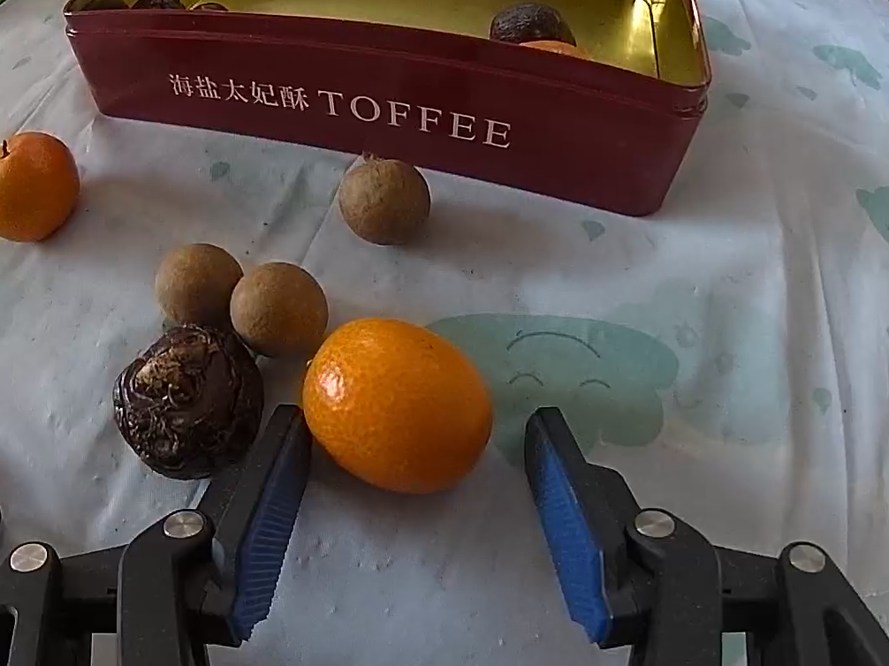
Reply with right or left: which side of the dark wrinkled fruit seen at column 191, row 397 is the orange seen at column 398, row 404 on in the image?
Right.
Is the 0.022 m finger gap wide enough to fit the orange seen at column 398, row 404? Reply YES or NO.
NO.
